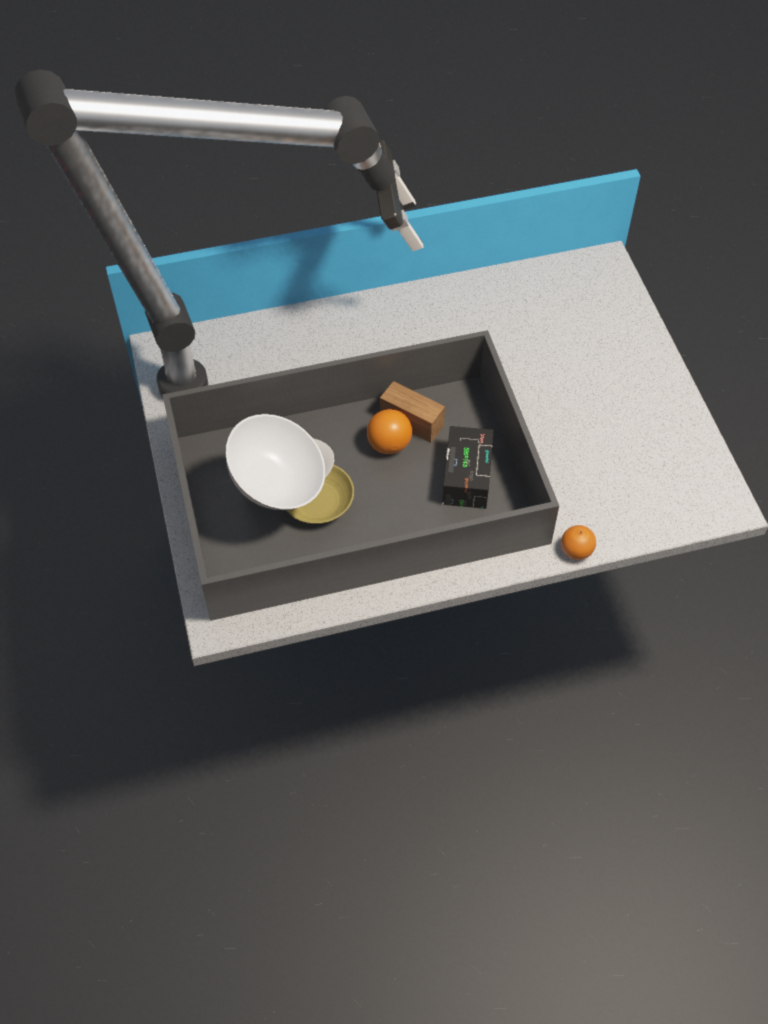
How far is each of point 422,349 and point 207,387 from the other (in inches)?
15.47

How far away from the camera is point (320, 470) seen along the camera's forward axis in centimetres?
211.3

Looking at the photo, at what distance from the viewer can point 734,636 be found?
2841mm

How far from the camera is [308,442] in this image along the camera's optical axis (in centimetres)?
212.9

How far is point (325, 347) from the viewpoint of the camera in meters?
2.405

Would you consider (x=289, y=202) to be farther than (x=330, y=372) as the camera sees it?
Yes

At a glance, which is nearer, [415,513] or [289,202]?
[415,513]

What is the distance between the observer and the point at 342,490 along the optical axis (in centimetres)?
220.2

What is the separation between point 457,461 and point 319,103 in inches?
82.70

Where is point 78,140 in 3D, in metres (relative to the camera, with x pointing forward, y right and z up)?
(1.809, -0.445, 0.541)

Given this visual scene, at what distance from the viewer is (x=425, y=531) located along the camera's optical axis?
6.654 feet

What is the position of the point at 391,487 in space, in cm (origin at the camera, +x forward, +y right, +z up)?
(221.9, 1.3, 4.4)

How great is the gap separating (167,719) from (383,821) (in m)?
0.528

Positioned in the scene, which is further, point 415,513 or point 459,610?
point 459,610

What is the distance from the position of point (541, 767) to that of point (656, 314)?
3.226ft

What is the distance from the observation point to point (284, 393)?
2253 mm

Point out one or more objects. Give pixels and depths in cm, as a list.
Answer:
- box (468,467): 216.9 cm

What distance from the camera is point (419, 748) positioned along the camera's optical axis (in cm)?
269.1
